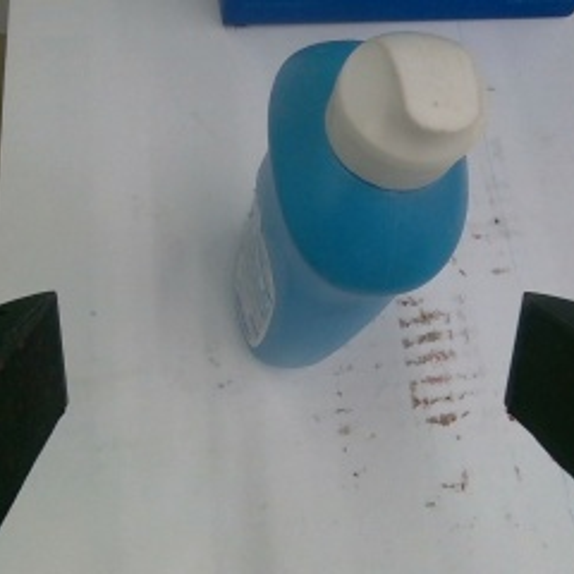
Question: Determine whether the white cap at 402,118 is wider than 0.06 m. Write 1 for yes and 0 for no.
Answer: 0

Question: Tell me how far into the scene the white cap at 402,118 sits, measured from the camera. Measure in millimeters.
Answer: 99 mm

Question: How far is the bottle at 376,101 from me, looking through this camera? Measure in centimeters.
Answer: 10.3 cm

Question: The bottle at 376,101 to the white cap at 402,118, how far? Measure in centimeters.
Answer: 0.7 cm

